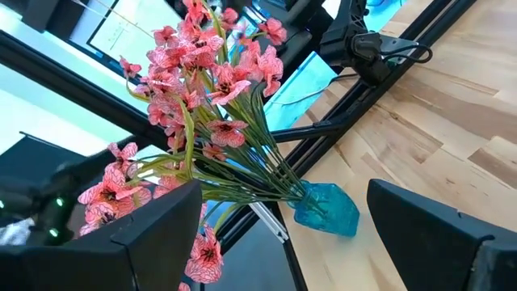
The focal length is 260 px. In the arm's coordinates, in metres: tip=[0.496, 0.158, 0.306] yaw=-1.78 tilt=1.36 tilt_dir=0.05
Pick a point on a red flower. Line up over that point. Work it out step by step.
Red flower: pixel (224, 137)
Going straight down, the gripper lands: below the image
Offset right in the image ≈ -0.076 m
Offset up in the image ≈ 0.116 m
Image right, in the arm's axes = (cos(yaw), sin(yaw)) = (cos(-1.78), sin(-1.78)) = (-0.208, -0.978)
Image up, in the arm's axes = (-sin(yaw), cos(yaw)) = (0.978, -0.208)
Move = offset right · image right + offset up · image up = -0.076 · (-0.208, -0.978) + 0.116 · (0.978, -0.208) = (0.129, 0.050) m
New position = tip + move = (0.496, 0.158) + (0.129, 0.050) = (0.625, 0.208) m
Distance to move = √(0.129² + 0.050²) = 0.138 m
Lined up already (within 0.02 m)? 0.138 ≥ 0.02, so no
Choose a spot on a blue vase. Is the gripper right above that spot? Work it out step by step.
Blue vase: pixel (325, 211)
Going straight down, the gripper lands: below the image
Offset right in the image ≈ -0.126 m
Offset up in the image ≈ 0.163 m
Image right, in the arm's axes = (cos(yaw), sin(yaw)) = (cos(-1.78), sin(-1.78)) = (-0.208, -0.978)
Image up, in the arm's axes = (-sin(yaw), cos(yaw)) = (0.978, -0.208)
Move = offset right · image right + offset up · image up = -0.126 · (-0.208, -0.978) + 0.163 · (0.978, -0.208) = (0.186, 0.089) m
New position = tip + move = (0.496, 0.158) + (0.186, 0.089) = (0.682, 0.247) m
Distance to move = √(0.186² + 0.089²) = 0.206 m
Lined up (within 0.02 m)? 0.206 ≥ 0.02, so no
